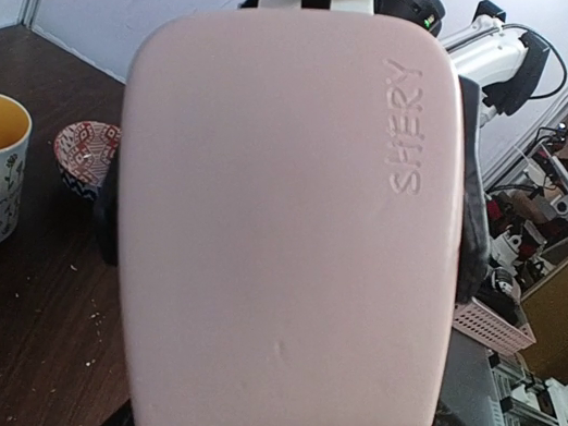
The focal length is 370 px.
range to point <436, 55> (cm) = 6.4
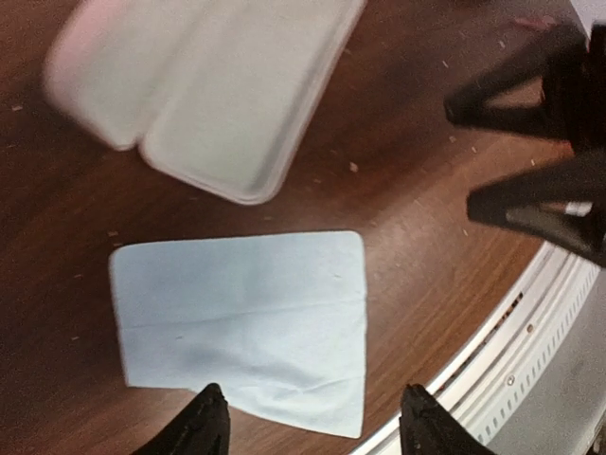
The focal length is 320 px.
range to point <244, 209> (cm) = 15.7
